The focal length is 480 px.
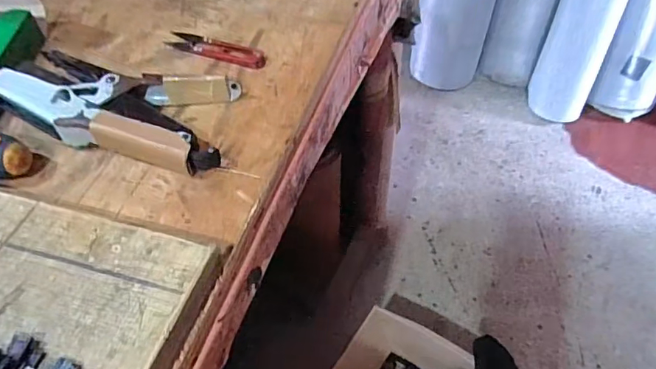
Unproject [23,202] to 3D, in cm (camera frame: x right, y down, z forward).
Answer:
(-20.0, 1.2, 32.5)

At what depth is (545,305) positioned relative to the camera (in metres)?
1.117

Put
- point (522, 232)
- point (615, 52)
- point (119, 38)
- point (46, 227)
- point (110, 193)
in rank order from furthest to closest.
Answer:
point (615, 52) > point (522, 232) > point (119, 38) > point (110, 193) > point (46, 227)

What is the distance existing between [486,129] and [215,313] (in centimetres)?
133.9

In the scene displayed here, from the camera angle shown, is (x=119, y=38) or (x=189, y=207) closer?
(x=189, y=207)

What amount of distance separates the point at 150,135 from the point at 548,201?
1.211 metres

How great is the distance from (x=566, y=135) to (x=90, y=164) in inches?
56.32

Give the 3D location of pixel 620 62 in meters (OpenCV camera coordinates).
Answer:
(0.858, -0.357, 1.412)

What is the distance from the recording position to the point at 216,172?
0.365 metres

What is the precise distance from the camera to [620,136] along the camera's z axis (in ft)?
4.859

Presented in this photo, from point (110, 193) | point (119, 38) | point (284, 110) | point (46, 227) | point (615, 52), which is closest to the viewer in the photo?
point (46, 227)

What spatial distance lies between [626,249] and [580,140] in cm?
41.9

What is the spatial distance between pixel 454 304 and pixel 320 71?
2.773 feet

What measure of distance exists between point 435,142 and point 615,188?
1.713 feet

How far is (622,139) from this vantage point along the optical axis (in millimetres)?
1479

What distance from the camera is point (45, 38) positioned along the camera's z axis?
0.479 meters

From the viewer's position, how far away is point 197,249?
0.293 meters

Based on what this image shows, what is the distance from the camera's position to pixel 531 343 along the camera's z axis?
1059 millimetres

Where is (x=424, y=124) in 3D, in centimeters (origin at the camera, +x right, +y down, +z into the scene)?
(30.1, -18.6, 151.0)

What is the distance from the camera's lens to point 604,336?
107.0 cm

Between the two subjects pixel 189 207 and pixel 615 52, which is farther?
pixel 615 52

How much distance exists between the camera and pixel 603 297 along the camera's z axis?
3.713 ft
